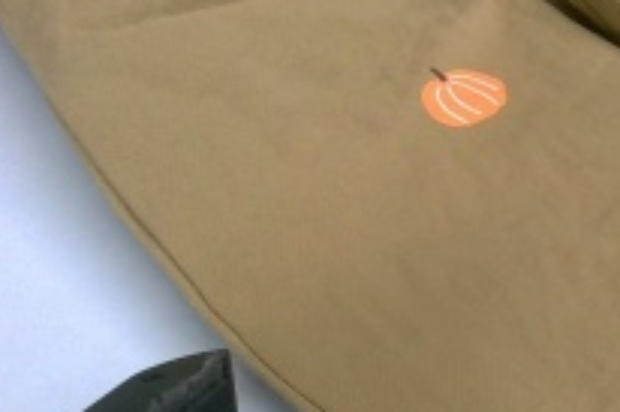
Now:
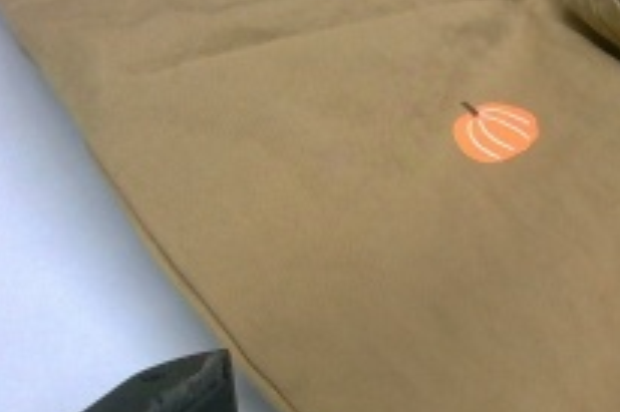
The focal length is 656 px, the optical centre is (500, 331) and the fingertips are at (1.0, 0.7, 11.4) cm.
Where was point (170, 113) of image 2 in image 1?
[131, 69]
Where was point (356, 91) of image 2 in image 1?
[323, 54]
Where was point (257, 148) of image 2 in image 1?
[220, 106]
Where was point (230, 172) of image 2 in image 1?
[196, 130]
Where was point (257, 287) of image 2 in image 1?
[219, 235]
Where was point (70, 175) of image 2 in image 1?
[37, 136]
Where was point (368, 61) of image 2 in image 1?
[336, 26]
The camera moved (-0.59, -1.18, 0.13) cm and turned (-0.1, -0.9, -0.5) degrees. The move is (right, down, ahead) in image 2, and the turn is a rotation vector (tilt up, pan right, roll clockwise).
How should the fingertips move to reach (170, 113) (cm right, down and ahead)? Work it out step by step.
Same point in image 1: (131, 69)
Lens distortion: small
With the camera's turn undone = (131, 69) rotated by (0.1, 0.9, 0.5) degrees = (146, 67)
Parallax in y = 67 - 113 = -46 px
Pixels from centre = 67 - 331 = -264 px
Depth = (focal length * move down - pixels from centre * move ahead) / parallax = (656 * (-1.18) - (-264) * 0.13) / (-46) = (-774.08 - (-34.32)) / (-46) = -739.76 / (-46) = 16.1 cm
Right of the camera = (x - centre x) * depth / focal length = (170 - 500) * 16.1 / 656 = -8.1 cm
Down from the camera = (y - centre y) * depth / focal length = (113 - 331) * 16.1 / 656 = -5.4 cm
Offset = (right, down, depth) - fingertips = (-8.1, -5.4, 16.1) - (1.0, 0.7, 11.4) = (-9.1, -6.1, 4.7) cm
Between the fingers? no
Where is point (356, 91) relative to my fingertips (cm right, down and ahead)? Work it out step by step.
Same point in image 1: (323, 54)
Lens distortion: small
With the camera's turn undone = (323, 54) rotated by (0.1, 0.9, 0.5) degrees = (336, 52)
Parallax in y = 52 - 91 = -39 px
Pixels from centre = 52 - 331 = -279 px
Depth = (focal length * move down - pixels from centre * move ahead) / parallax = (656 * (-1.18) - (-279) * 0.13) / (-39) = (-774.08 - (-36.27)) / (-39) = -737.81 / (-39) = 18.9 cm
Right of the camera = (x - centre x) * depth / focal length = (356 - 500) * 18.9 / 656 = -4.1 cm
Down from the camera = (y - centre y) * depth / focal length = (91 - 331) * 18.9 / 656 = -6.9 cm
Offset = (right, down, depth) - fingertips = (-4.1, -6.9, 18.9) - (1.0, 0.7, 11.4) = (-5.1, -7.6, 7.5) cm
Between the fingers? no
